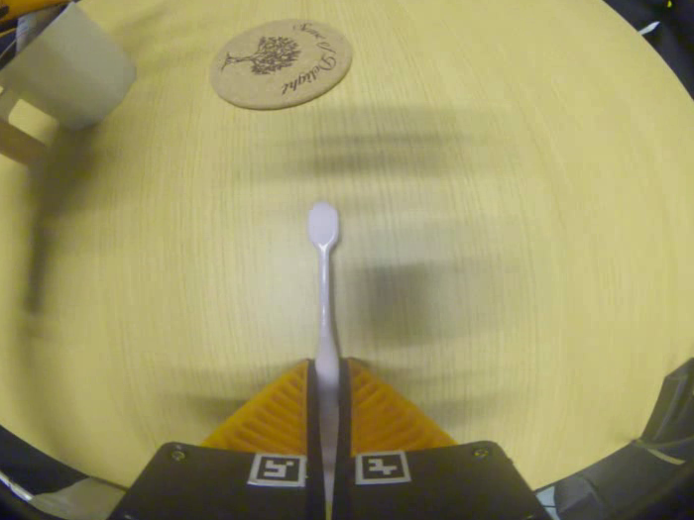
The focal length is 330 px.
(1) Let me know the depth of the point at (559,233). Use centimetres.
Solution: 15.5
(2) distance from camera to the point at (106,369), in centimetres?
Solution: 15.2
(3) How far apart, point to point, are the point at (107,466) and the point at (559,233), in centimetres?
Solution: 35.5
